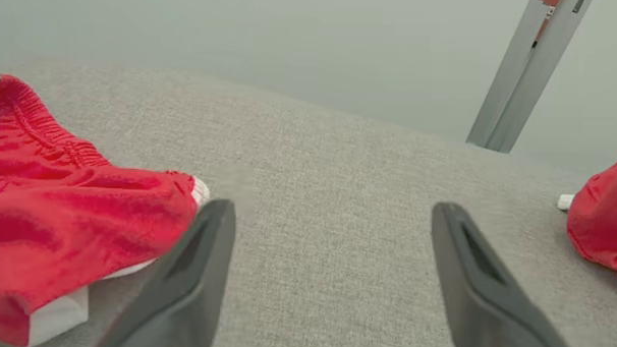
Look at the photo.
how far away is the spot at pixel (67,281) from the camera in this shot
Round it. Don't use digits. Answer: Seventeen centimetres
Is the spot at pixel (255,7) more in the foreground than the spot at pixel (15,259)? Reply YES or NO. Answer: NO
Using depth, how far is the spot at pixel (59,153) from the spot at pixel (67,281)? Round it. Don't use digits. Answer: Fourteen centimetres
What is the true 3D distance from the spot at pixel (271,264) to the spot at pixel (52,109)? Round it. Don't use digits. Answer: Twenty-one centimetres
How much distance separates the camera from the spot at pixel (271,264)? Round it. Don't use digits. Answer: Twenty-six centimetres
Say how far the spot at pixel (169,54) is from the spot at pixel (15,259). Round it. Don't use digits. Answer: Sixty-four centimetres
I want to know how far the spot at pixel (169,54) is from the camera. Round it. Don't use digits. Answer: Seventy-six centimetres
